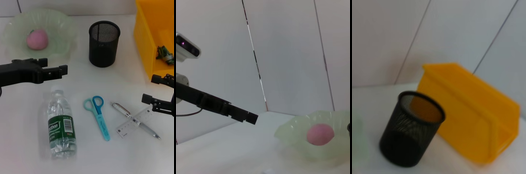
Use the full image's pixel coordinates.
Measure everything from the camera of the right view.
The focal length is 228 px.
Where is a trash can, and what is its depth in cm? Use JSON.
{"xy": [474, 114], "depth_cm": 47.4}
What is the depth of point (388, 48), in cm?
52.0
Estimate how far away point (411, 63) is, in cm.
60.9
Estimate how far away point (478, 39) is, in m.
0.780
